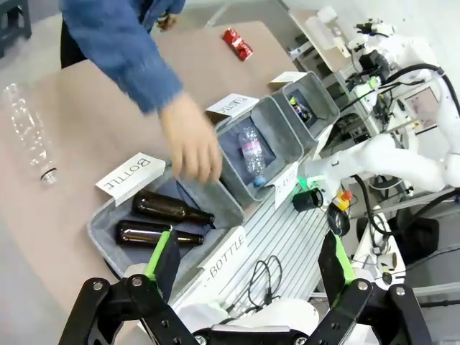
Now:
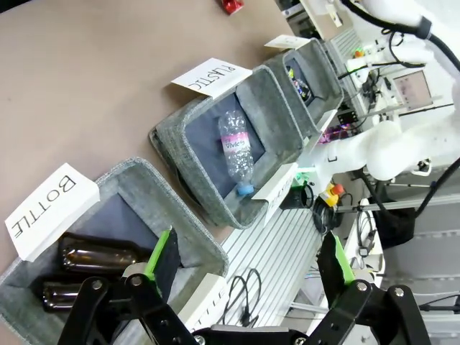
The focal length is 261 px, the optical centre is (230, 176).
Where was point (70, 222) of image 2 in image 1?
[143, 184]
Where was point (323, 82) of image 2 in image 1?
[323, 106]
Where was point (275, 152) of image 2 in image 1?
[283, 158]
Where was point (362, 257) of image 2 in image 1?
[377, 255]
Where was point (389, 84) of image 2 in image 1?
[402, 105]
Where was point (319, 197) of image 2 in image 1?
[332, 203]
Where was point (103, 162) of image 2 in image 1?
[164, 158]
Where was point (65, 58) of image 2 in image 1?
hidden
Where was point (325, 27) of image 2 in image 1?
[333, 60]
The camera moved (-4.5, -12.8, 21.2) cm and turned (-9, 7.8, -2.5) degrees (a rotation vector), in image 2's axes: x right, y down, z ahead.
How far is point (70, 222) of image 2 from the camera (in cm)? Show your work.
In image 1: (143, 184)
Lens distortion: too large to triangulate
Depth ≈ 27.2 cm
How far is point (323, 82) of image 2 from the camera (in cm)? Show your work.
In image 1: (323, 106)
Lens distortion: too large to triangulate
Depth ≈ 80.1 cm
